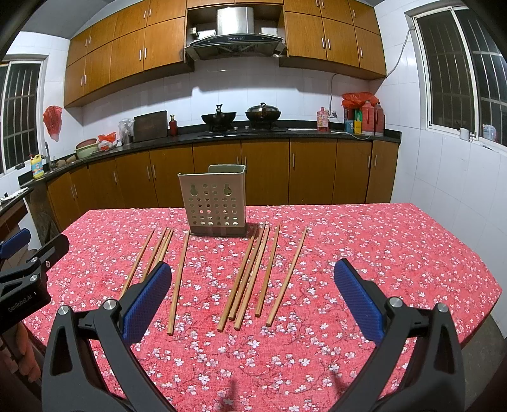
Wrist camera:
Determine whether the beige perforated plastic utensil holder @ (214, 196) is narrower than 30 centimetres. yes
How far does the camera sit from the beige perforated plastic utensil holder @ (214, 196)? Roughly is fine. 0.37 metres
